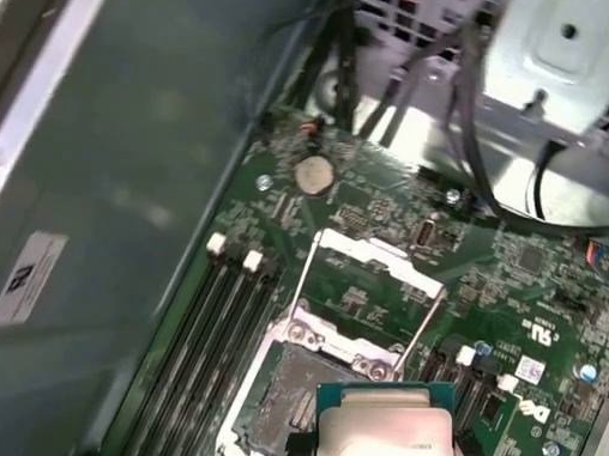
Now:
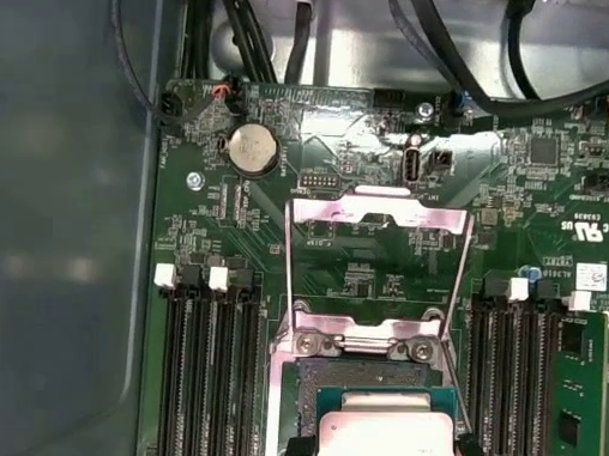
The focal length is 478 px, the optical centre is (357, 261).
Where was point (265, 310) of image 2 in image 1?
[276, 296]
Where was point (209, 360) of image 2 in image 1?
[221, 316]
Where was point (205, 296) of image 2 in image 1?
[237, 269]
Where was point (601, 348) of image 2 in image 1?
[505, 423]
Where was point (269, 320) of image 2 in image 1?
[276, 304]
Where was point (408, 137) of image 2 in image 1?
[431, 210]
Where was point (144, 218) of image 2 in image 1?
[217, 195]
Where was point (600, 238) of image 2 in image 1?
[548, 343]
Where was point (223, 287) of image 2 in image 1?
[253, 268]
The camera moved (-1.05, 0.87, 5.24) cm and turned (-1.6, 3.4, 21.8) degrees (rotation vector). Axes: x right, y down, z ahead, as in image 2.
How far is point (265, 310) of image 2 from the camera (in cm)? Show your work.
In image 1: (276, 296)
Lens distortion: small
Corrected for the turn = (276, 296) rotated by (1.6, -3.4, -21.8) degrees = (264, 316)
Shift in y = 316 - 310 = 6 px, too small to triangulate
Depth by eye ~ 19.6 cm
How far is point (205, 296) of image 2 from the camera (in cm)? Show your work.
In image 1: (237, 269)
Lens distortion: small
Corrected for the turn = (237, 269) rotated by (1.6, -3.4, -21.8) degrees = (217, 306)
Shift in x = 217 - 205 = 12 px
Pixels from centre = 217 - 357 = -140 px
Depth = (focal length * move right - pixels from centre * move ahead) / shift = (478 * (-1.05) - (-140) * 5.24) / 12 = (-501.9 - (-733.6)) / 12 = 231.7 / 12 = 19.3 cm
